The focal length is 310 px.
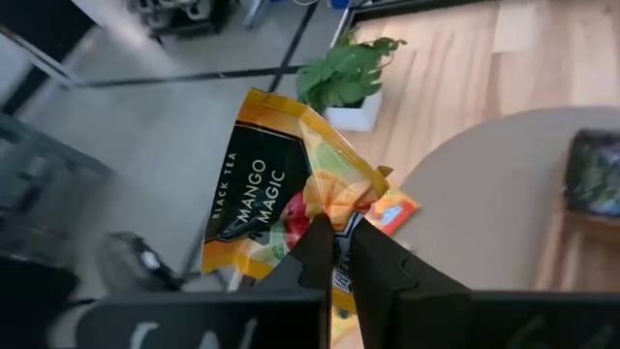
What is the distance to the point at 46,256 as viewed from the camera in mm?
2079

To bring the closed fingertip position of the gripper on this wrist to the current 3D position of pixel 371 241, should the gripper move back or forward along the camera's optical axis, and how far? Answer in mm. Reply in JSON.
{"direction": "back", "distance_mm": 26}

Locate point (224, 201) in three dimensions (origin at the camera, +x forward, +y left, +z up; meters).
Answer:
(0.103, 0.029, -0.008)

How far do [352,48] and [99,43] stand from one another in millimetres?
4825

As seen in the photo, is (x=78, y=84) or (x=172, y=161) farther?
(x=78, y=84)

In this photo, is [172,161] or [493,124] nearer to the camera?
[493,124]

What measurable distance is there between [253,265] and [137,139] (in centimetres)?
274.3

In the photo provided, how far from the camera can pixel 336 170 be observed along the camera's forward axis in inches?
3.78

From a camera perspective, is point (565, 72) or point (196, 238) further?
point (196, 238)

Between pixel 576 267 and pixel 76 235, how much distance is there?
2.692 metres

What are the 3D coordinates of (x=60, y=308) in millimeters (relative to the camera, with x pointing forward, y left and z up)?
(1816, 1476, -769)

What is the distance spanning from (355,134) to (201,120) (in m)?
1.958

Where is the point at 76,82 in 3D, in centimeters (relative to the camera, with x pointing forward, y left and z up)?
(367.2, 280.1, 111.8)

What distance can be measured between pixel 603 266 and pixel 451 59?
332mm

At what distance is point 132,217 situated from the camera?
200.9cm

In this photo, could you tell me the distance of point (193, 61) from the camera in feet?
8.868

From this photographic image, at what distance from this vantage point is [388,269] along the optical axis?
69mm

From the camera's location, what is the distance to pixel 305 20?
2280 millimetres

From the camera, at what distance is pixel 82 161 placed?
2.262 m

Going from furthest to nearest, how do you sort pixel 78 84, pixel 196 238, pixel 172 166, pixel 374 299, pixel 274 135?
pixel 78 84
pixel 172 166
pixel 196 238
pixel 274 135
pixel 374 299

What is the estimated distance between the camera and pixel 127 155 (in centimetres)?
240.2

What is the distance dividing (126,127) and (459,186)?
287.9 cm

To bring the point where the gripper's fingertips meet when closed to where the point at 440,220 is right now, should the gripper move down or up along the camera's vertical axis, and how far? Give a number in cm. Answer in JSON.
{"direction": "down", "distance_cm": 3.3}

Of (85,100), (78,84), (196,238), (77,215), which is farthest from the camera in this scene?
(78,84)

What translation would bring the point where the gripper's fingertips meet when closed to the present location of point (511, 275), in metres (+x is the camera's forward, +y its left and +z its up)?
(0.210, -0.194, -0.082)

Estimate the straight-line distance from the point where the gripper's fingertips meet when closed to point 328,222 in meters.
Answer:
0.012

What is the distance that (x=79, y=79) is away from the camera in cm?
367.8
